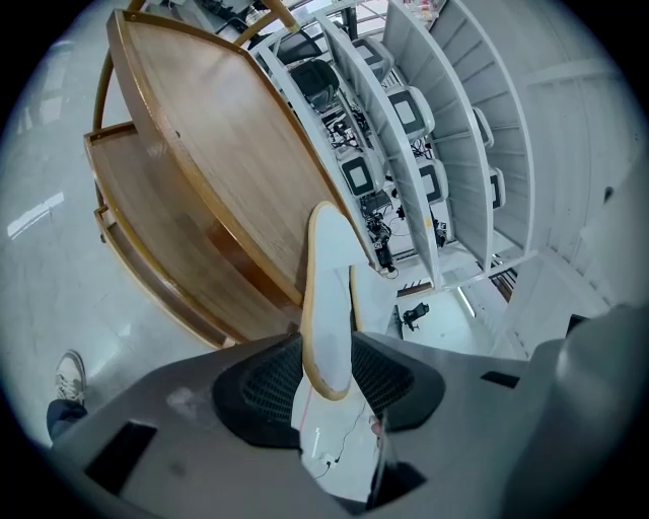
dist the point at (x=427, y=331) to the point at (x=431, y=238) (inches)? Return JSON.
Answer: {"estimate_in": 178.7}
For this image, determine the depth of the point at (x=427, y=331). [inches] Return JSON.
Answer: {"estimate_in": 154.6}
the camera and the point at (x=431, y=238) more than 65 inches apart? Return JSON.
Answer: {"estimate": false}
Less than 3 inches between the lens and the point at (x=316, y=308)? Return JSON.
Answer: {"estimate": false}
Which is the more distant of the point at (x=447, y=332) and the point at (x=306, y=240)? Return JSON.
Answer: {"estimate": "point at (x=447, y=332)"}
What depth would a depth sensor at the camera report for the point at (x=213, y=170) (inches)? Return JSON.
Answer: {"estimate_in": 3.7}
